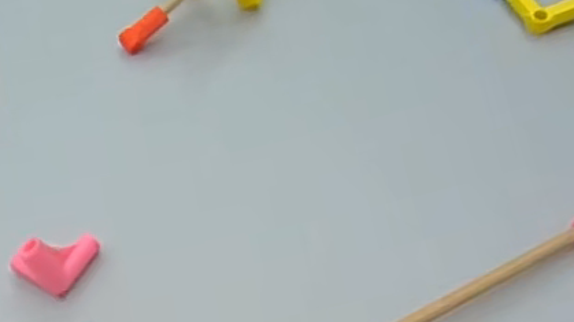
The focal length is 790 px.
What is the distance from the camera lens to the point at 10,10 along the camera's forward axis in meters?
0.37

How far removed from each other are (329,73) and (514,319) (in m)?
0.13

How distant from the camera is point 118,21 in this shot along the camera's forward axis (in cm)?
37.5

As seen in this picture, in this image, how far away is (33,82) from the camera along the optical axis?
353 millimetres

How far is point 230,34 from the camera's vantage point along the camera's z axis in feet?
1.23

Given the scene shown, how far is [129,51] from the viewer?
36.2 centimetres

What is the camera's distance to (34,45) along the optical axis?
0.36m

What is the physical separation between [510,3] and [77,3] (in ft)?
0.68

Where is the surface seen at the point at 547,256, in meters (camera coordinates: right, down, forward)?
(0.092, 0.034, 0.311)

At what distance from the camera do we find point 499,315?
29.8 centimetres

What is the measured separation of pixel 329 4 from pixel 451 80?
0.231 feet

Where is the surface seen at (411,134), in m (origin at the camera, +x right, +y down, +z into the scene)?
(0.053, -0.012, 0.357)

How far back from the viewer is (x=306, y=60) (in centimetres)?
36.9

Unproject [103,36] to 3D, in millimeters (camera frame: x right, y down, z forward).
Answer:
(-89, -60, 369)

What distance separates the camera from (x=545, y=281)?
308 millimetres
